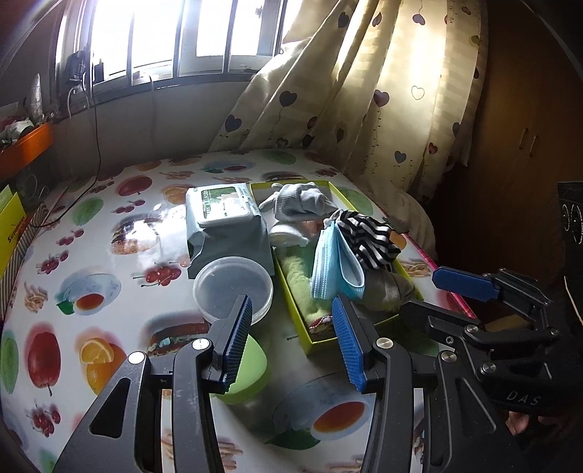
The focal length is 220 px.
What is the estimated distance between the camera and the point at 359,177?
2.630 feet

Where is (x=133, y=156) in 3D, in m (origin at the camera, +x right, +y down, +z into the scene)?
(-0.450, -0.252, 0.494)

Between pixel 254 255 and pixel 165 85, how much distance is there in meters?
0.556

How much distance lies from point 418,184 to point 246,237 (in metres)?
0.928

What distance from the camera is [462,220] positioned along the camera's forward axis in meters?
0.761

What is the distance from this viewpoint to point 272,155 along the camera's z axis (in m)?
0.561

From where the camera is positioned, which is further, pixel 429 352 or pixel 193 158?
pixel 193 158

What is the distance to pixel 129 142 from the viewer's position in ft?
1.517

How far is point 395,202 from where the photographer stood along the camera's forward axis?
0.653 metres

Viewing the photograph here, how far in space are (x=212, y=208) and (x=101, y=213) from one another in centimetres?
28.3

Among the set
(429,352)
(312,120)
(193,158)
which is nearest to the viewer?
(429,352)

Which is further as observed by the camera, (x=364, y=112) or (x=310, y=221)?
(x=364, y=112)

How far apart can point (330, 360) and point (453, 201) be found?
954mm

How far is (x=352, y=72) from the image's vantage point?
0.510 metres

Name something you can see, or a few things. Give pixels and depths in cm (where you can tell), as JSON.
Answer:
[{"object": "grey pouch", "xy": [229, 243], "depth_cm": 23.5}, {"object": "wet wipes pack", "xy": [222, 203], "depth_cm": 25.7}, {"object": "table", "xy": [109, 226], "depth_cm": 29.5}, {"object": "clear round lid", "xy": [233, 287]}, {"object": "green cup", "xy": [247, 370], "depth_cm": 13.4}, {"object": "green towel", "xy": [299, 276], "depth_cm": 22.7}]

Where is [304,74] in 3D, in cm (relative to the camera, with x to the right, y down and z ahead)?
(3.5, -41.3, 42.7)

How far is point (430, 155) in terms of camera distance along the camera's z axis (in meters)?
0.744

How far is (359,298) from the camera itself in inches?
8.35
